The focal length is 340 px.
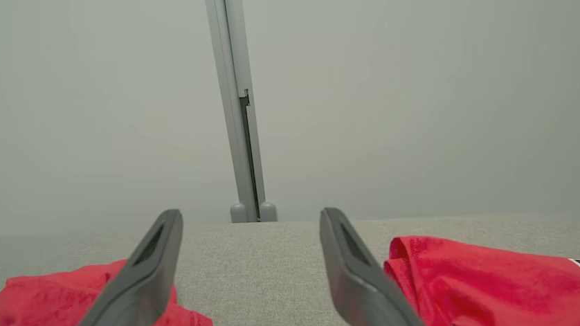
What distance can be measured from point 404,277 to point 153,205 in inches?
26.58

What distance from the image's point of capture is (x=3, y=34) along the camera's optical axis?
67.2 centimetres

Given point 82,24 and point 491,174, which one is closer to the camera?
point 82,24

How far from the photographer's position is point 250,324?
0.887ft

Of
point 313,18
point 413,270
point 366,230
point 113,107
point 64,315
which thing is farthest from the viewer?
point 113,107

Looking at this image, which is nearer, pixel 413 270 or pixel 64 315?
pixel 64 315

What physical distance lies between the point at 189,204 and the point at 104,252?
0.397 meters

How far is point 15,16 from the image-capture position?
2.168 feet

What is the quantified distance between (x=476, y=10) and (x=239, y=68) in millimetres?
427

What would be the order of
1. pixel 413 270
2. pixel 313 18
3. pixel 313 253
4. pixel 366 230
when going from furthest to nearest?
1. pixel 313 18
2. pixel 366 230
3. pixel 313 253
4. pixel 413 270

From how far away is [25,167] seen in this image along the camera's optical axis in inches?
30.59

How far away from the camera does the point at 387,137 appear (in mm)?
723

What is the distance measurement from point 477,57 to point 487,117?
0.380 feet

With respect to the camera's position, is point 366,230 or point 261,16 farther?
point 261,16

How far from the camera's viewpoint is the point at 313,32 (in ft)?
2.169

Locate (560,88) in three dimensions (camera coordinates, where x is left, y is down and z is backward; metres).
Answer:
(-0.486, -0.132, -0.680)

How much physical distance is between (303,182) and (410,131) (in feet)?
0.772

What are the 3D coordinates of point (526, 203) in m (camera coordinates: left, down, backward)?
(-0.485, 0.085, -0.758)

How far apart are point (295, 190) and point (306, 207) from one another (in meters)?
0.049

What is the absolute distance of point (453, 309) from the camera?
0.244 meters

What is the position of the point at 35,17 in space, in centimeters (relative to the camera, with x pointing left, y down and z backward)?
(52.6, -30.5, -66.1)

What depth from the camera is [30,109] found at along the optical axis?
727 mm

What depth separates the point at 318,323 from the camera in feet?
0.890
